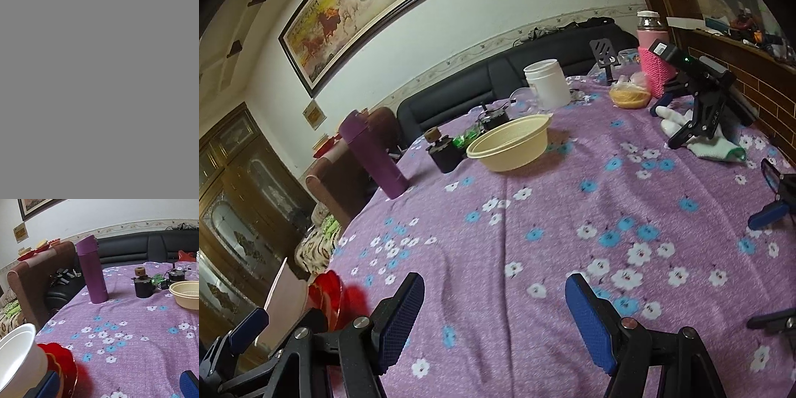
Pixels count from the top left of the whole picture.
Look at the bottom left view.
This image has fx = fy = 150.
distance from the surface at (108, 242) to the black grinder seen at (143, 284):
134 centimetres
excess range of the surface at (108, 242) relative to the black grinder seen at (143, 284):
119 centimetres
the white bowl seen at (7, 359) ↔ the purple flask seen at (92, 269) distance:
35 centimetres
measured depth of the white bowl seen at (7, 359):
24 centimetres
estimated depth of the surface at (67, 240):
200 centimetres
